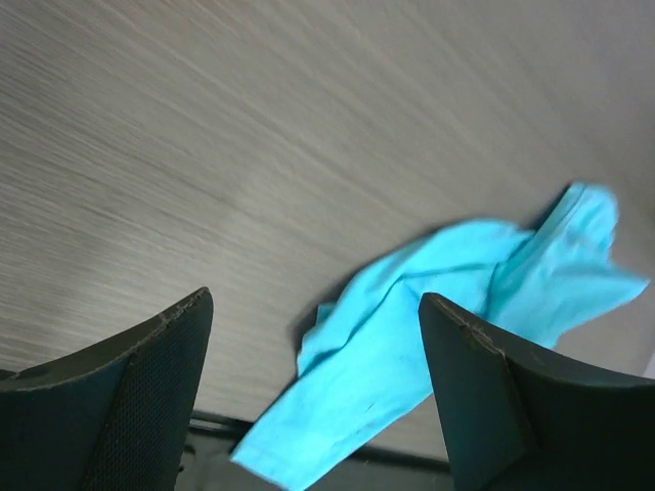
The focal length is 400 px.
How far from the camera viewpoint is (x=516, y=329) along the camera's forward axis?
0.43 metres

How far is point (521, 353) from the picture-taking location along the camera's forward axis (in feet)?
0.28

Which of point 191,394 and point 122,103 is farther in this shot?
point 122,103

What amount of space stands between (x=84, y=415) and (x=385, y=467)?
454 millimetres

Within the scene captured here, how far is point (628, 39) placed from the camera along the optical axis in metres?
0.48

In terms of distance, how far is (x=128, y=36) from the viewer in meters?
0.24

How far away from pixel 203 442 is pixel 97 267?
6.73 inches

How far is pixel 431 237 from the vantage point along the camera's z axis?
0.39 m

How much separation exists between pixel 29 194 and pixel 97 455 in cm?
22.8

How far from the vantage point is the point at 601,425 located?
0.05 m

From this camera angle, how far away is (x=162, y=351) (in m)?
0.10

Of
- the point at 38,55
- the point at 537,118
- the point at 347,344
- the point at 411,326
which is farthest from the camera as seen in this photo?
the point at 537,118

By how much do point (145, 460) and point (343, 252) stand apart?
10.80 inches

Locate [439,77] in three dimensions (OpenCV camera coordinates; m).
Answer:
(0.101, -0.155, 0.362)

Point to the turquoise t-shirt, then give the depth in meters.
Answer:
(409, 317), 0.393 meters

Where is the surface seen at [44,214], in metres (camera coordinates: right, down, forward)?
(-0.175, -0.021, 0.244)

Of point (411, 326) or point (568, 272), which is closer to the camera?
point (411, 326)

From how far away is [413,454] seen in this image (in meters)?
0.47
